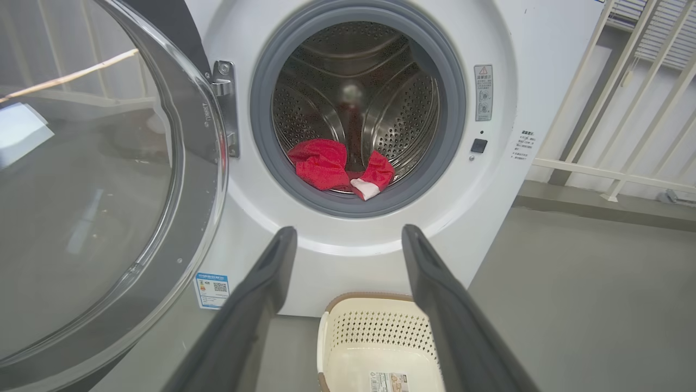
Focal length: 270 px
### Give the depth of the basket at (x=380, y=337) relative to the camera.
Depth: 610 millimeters.

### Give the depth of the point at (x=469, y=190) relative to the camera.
Depth: 478 millimeters.

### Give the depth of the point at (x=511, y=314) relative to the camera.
Depth: 761 millimeters.

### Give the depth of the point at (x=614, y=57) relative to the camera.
Depth: 1176 millimeters.

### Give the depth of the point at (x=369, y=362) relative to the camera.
Depth: 582 millimeters.

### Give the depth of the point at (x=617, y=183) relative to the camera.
Depth: 1394 millimeters.

